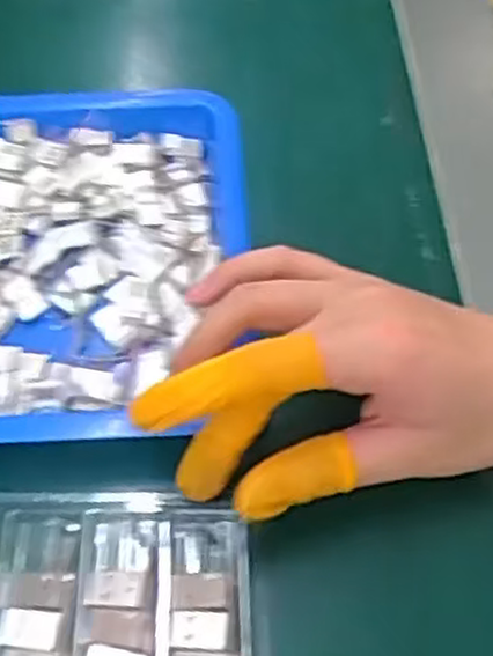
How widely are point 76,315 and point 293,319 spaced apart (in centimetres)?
10.3

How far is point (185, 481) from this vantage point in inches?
12.36

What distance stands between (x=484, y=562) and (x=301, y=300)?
0.115 meters

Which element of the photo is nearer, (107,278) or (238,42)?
(107,278)

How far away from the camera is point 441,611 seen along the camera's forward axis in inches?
12.60

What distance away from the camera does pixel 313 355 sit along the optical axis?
28.1 centimetres

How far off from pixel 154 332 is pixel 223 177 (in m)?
0.093

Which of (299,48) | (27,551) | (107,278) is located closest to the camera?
(27,551)

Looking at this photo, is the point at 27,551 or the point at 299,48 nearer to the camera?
the point at 27,551

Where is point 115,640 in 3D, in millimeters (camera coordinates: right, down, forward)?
(-44, 103, 297)

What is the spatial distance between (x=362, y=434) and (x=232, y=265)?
3.02 inches

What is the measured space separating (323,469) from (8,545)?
11.5 cm

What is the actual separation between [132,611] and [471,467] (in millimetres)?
125

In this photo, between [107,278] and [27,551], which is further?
[107,278]

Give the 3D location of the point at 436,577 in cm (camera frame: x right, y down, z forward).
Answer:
(6.8, 8.9, 32.6)

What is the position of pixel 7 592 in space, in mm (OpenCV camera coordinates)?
(-82, 90, 303)

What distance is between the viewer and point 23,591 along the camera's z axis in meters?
0.303

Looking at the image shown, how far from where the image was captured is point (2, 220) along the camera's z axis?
375mm

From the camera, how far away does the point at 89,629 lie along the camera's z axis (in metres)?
0.299

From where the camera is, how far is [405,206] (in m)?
0.404

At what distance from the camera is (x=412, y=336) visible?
0.924 feet

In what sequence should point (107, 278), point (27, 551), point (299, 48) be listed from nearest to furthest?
point (27, 551) < point (107, 278) < point (299, 48)

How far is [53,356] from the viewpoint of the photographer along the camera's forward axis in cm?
35.0
